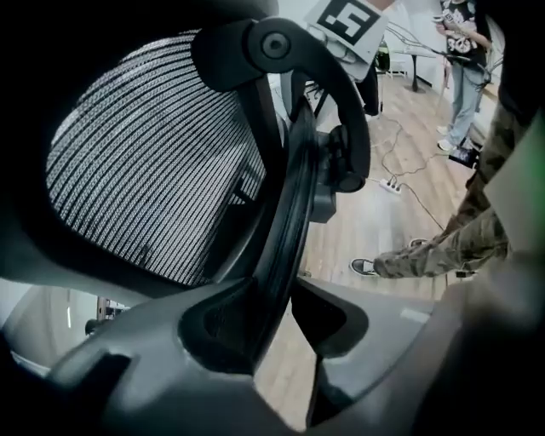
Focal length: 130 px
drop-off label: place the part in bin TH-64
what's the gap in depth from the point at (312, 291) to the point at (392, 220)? 63.5 cm
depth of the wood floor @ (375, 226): 75.4 cm
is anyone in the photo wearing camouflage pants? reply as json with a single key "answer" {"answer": "yes"}
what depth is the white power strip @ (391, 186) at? 76.3 cm
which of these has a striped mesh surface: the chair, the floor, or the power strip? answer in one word chair
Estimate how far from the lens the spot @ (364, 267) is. 68.3 cm
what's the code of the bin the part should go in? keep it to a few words bin TH-64
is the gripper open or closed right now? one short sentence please the gripper looks open, with a gap between its two fingers.
